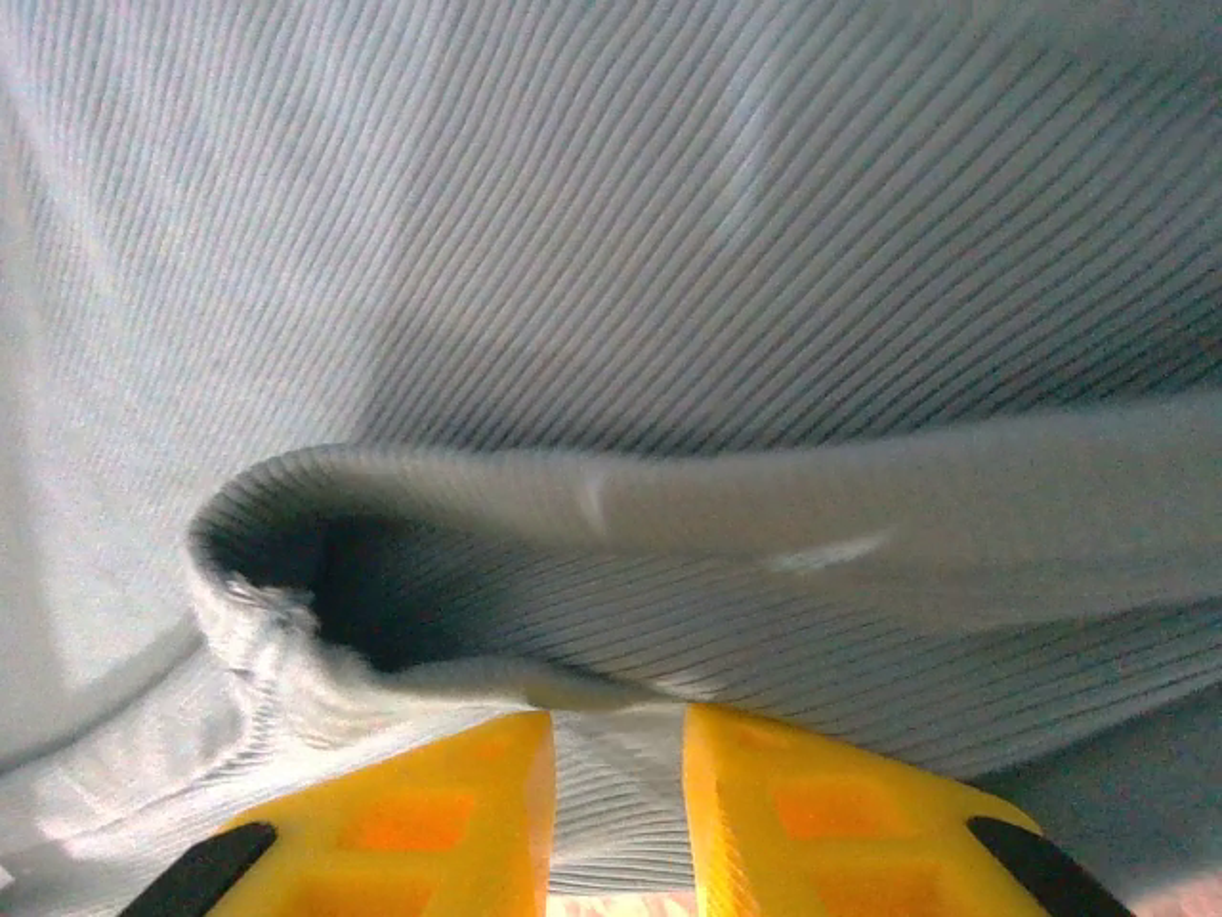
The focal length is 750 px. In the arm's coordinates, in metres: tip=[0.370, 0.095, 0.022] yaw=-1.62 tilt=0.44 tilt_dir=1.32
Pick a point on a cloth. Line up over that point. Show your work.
Cloth: at (753, 352)
Where the gripper would land: (632, 726)
Offset right in the picture ≈ 0.013 m
Offset up in the picture ≈ 0.049 m
Picture right, in the arm's axes = (cos(yaw), sin(yaw)) = (cos(-1.62), sin(-1.62)) = (-0.049, -0.999)
Picture up, in the arm's axes = (-sin(yaw), cos(yaw)) = (0.999, -0.049)
Move = offset right × picture right + offset up × picture up = 0.013 × (-0.049, -0.999) + 0.049 × (0.999, -0.049) = (0.048, -0.015) m
New position = tip + move = (0.370, 0.095) + (0.048, -0.015) = (0.418, 0.080) m
Length of the move = √(0.048² + (-0.015)²) = 0.050 m
Already lined up (within 0.02 m)? 0.050 ≥ 0.02, so no
